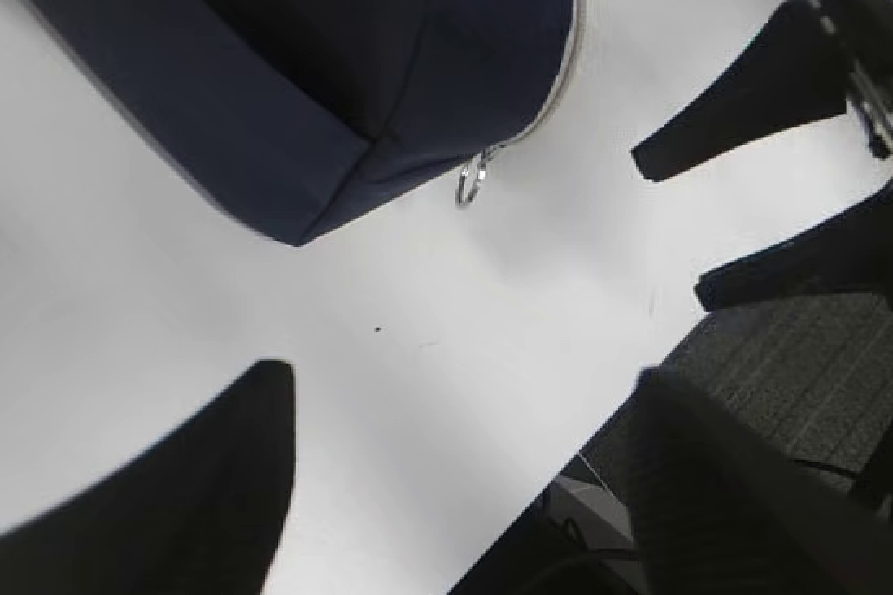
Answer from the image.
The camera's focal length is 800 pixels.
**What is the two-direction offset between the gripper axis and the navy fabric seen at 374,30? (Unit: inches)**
You'd move 0.9 in to the left and 1.9 in up.

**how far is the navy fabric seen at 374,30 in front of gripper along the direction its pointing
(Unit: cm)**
It's 9.3 cm.

